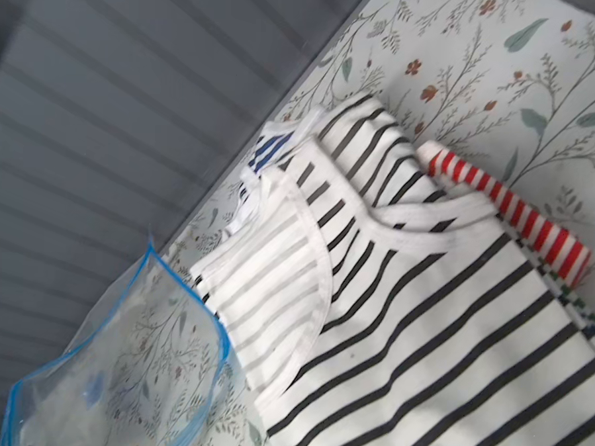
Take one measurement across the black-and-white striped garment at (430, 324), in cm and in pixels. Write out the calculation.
Real size ~ 18.8 cm
Edges: (271, 439), (525, 256)
Size in the image = sqrt((525 - 271)**2 + (439 - 256)**2) = 313 px
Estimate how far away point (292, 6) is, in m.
0.53
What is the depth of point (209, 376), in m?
0.48
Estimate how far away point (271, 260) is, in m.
0.34
